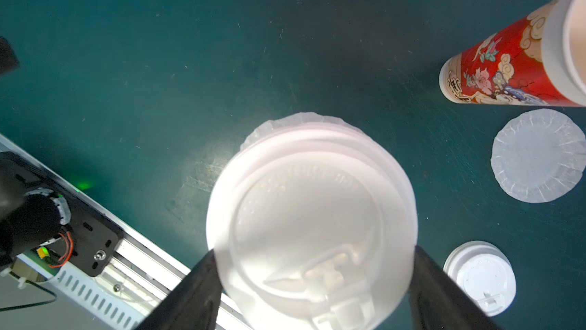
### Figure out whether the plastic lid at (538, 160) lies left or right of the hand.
Looks like right.

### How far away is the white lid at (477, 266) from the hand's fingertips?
Approximately 0.330 m.

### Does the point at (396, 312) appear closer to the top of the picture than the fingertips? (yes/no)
No.

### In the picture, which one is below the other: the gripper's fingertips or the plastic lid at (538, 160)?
The gripper's fingertips appear below the plastic lid at (538, 160) in the picture.

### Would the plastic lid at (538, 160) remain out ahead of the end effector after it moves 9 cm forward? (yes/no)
yes

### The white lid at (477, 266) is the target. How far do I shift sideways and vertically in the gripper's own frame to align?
Shift 0.224 m right and 0.195 m down.

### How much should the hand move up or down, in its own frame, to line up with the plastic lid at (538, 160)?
Move 0.079 m down.

